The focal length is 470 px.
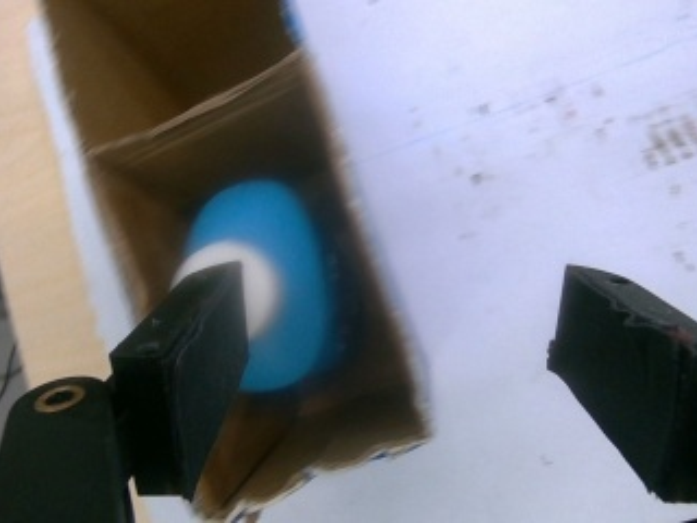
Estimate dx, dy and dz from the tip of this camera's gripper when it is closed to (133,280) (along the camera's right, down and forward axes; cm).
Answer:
(-9.6, 0.0, 7.5)

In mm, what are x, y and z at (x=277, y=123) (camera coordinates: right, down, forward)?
(-34, -67, 228)

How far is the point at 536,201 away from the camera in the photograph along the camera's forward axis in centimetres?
32.8

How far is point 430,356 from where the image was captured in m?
0.330

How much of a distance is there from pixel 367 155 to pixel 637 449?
11.48 inches

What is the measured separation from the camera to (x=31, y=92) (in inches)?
15.95

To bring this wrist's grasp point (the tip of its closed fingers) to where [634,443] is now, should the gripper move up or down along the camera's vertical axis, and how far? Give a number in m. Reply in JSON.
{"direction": "down", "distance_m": 0.022}

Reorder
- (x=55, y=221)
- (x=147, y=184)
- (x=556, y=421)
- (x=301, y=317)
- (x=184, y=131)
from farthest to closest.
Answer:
(x=55, y=221) → (x=556, y=421) → (x=147, y=184) → (x=184, y=131) → (x=301, y=317)

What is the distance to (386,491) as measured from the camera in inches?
12.89

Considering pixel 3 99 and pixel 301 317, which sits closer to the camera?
pixel 301 317

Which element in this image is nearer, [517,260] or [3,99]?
[517,260]

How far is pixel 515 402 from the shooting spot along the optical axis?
0.321 meters

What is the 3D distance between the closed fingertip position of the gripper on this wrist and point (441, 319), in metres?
0.226

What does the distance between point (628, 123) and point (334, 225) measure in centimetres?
21.7

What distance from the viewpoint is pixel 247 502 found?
19.6 cm

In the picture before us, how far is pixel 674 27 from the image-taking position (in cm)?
32.6

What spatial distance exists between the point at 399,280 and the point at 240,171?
13.6 cm

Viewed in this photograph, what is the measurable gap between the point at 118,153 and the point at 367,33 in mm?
230

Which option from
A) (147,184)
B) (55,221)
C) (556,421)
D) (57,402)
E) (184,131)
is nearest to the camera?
(57,402)

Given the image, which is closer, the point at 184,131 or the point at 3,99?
the point at 184,131

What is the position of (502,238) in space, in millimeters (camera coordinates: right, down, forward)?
(107, -16, 329)

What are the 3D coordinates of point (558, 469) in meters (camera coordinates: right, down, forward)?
(0.141, 0.140, 0.314)

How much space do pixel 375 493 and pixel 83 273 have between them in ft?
0.920

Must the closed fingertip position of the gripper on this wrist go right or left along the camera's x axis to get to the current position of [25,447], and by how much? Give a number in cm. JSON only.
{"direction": "left", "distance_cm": 5.0}

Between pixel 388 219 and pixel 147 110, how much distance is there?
0.169m

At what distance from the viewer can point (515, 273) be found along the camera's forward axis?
327 millimetres

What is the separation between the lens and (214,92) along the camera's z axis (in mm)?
361
